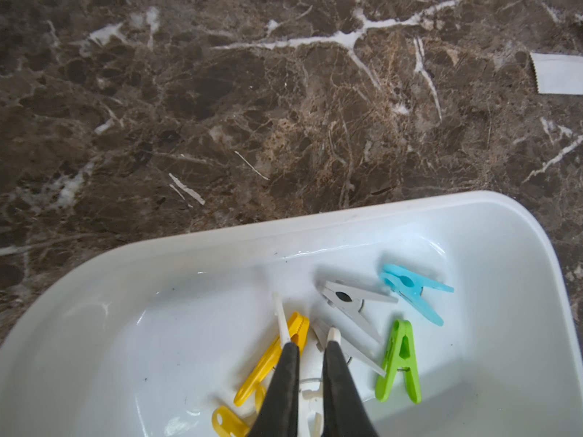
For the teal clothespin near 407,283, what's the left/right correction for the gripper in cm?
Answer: 6.7 centimetres to the right
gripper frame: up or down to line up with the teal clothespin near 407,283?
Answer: down
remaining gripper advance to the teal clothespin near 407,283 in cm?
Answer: ~7.1 centimetres
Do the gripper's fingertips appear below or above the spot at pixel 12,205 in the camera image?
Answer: below
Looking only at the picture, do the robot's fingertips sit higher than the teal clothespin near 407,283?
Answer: no
